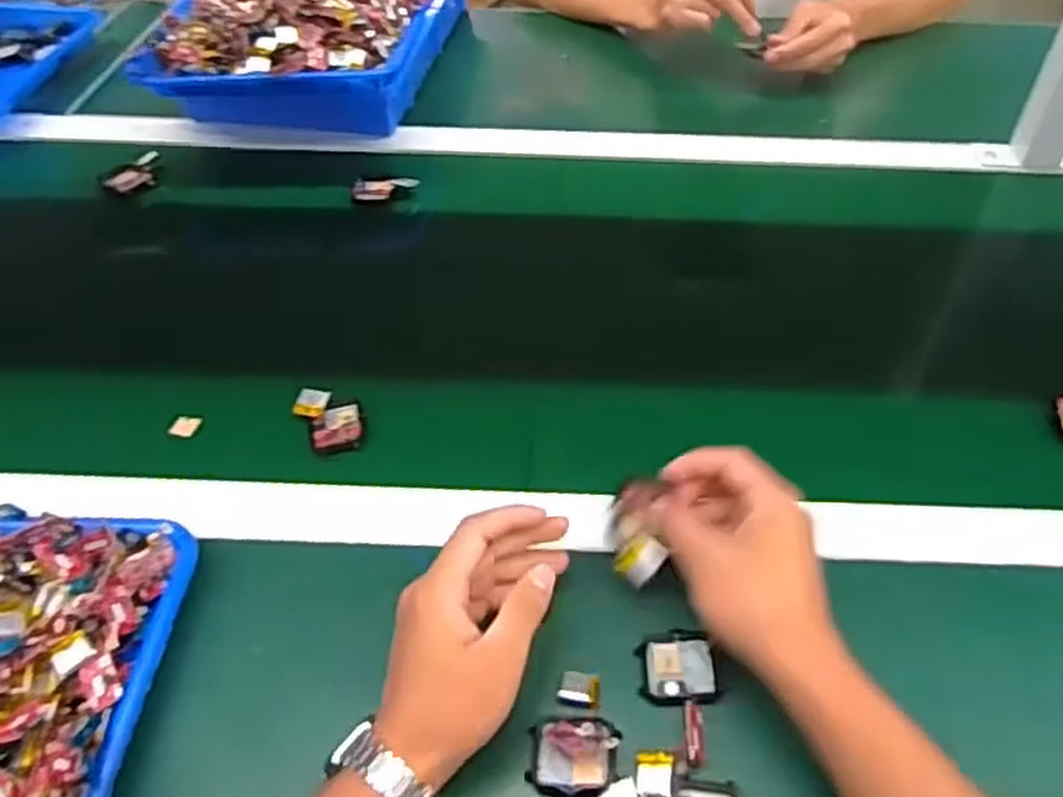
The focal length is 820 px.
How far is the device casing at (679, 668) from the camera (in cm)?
47.3
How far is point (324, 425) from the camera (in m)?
0.58
